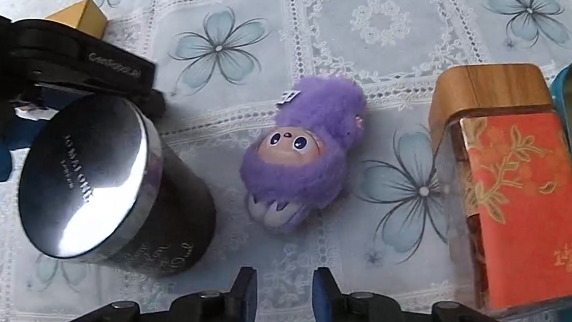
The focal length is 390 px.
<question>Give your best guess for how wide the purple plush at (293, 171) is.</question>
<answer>I'd say 1.8in.</answer>
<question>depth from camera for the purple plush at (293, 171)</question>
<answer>I'd say 7.7in.</answer>
